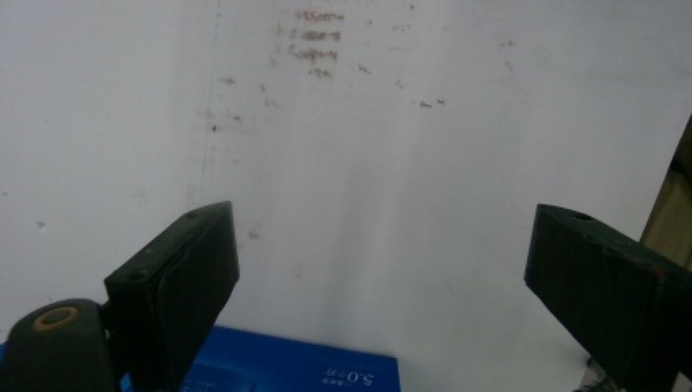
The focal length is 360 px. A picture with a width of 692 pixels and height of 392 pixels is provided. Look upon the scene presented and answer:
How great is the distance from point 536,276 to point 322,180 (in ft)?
0.528

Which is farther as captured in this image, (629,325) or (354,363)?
(354,363)

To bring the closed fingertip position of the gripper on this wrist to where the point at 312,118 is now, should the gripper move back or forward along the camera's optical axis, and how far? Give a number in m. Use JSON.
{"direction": "forward", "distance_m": 0.115}

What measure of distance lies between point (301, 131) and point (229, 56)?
0.211ft

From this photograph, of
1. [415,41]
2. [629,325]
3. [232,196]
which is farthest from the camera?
[232,196]

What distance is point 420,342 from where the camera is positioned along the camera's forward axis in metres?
0.260

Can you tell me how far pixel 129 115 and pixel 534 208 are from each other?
276 mm

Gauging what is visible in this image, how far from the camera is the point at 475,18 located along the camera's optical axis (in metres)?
0.211

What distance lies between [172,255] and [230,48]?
0.618 feet

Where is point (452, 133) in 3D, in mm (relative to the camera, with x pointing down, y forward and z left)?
(-41, 226, -68)

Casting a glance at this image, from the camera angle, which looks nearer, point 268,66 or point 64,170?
point 268,66

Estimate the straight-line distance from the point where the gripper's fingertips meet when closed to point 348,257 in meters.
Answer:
0.139

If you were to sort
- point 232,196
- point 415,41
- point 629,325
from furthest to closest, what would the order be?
point 232,196
point 415,41
point 629,325

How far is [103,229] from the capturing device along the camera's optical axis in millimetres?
252

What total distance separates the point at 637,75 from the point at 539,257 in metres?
0.198

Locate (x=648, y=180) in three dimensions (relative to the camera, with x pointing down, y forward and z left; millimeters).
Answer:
(-10, 228, -196)

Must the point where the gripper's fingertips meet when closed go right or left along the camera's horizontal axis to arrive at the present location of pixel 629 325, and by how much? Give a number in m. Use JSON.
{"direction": "right", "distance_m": 0.044}

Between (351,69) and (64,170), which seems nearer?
(351,69)

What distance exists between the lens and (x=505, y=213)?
236mm

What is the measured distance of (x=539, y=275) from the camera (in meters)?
0.092

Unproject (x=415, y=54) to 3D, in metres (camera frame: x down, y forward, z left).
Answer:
(-0.087, 0.217, -0.042)

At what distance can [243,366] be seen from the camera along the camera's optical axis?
0.771ft

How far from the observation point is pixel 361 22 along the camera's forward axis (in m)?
0.214

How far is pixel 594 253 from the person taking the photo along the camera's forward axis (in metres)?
0.074

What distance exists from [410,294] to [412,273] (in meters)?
0.016

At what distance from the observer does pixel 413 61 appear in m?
0.218

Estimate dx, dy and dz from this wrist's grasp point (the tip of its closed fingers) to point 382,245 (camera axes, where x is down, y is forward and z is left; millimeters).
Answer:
(26, 131, -15)
